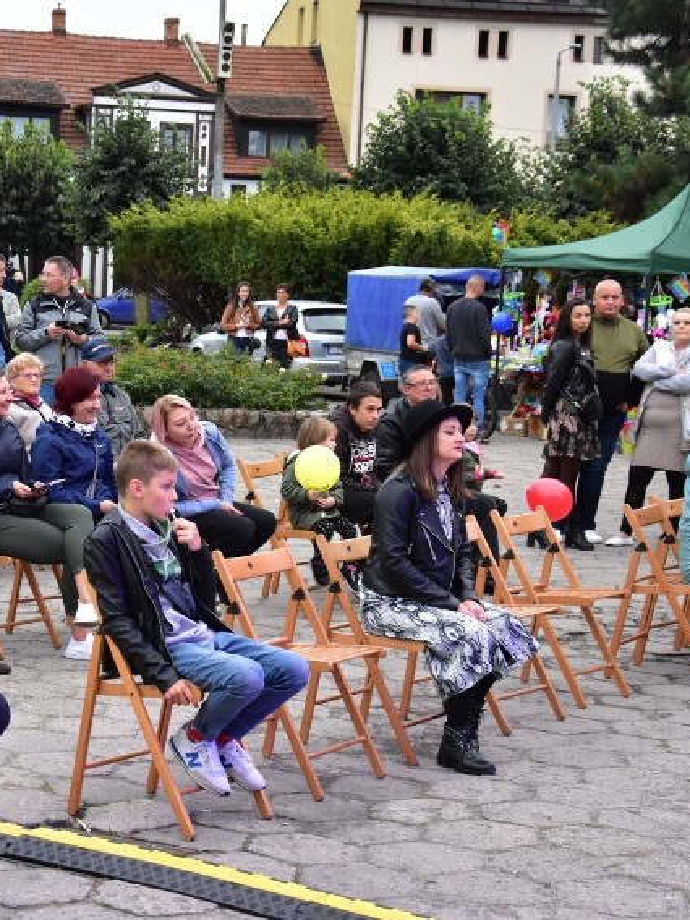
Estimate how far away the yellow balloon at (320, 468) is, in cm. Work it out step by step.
Edges: (293, 468), (340, 468)
Real size ≈ 26.6 cm
Size in pixels = 340 - 293 = 47 px
Focal length ≈ 1680 px
Distance = focal length × real size / size in pixels = 1680 × 26.6 / 47 = 950.8 cm
